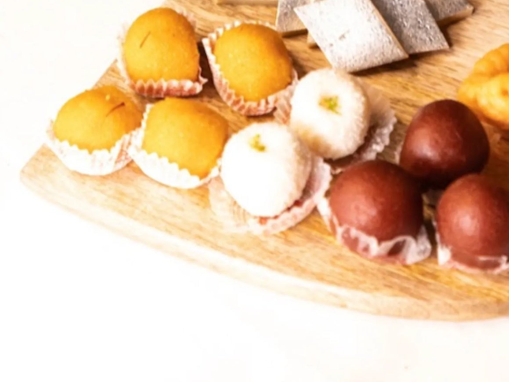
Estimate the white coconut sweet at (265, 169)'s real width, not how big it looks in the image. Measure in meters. Probably around 0.044 m.
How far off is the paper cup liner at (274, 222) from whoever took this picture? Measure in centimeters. It's roughly 78.9 cm from the lens.
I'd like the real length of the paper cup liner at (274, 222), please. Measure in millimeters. About 55 mm.
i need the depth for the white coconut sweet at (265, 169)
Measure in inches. Its depth is about 30.6 in.
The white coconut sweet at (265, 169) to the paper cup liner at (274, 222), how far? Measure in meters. Around 0.029 m.
